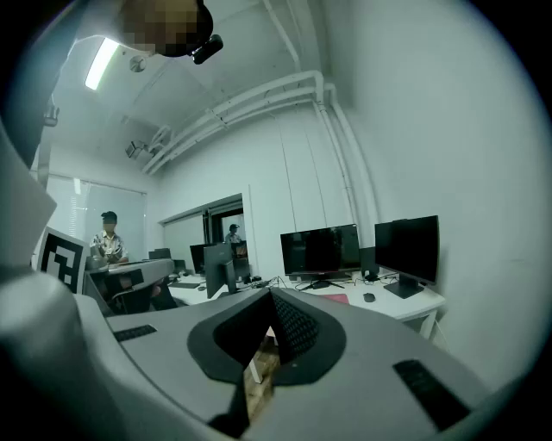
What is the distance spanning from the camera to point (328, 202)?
3.883ft

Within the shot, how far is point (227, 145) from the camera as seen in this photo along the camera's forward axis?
5.377 ft

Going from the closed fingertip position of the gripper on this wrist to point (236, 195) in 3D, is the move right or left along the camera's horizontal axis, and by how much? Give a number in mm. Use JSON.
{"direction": "left", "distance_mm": 474}

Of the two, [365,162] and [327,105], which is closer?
[365,162]

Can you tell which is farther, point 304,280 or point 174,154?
point 174,154

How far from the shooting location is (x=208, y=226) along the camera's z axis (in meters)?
1.868

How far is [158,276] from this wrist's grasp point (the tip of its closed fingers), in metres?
0.162

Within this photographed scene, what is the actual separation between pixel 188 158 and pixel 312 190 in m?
2.194

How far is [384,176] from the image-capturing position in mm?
959

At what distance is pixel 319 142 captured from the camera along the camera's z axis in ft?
4.034

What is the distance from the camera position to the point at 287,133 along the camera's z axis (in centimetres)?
135.4

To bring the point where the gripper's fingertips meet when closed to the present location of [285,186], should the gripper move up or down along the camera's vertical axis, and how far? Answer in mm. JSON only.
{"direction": "up", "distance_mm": 423}

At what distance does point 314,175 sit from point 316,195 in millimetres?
208

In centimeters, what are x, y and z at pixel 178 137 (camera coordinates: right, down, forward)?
(-139.6, -122.8, 143.4)

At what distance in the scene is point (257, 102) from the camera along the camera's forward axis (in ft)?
3.925

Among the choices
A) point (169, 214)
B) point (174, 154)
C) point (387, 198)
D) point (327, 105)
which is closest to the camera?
point (387, 198)

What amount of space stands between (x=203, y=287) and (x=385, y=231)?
166.9cm

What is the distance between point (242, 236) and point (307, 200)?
3.197ft

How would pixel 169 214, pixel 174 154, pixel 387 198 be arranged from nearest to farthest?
pixel 387 198 → pixel 174 154 → pixel 169 214

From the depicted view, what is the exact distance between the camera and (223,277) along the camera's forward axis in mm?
920

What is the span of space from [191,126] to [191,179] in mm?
834

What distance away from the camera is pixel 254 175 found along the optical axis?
4.791 feet

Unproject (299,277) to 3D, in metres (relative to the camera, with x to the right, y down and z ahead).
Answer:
(0.218, 0.504, 1.110)

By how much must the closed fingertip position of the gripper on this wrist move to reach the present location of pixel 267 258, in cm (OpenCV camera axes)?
(-7.4, 34.0, 124.7)

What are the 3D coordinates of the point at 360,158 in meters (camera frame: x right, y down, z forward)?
(0.814, -0.610, 1.039)

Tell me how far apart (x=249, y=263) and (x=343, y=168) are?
138.2cm

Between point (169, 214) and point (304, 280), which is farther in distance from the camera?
point (169, 214)
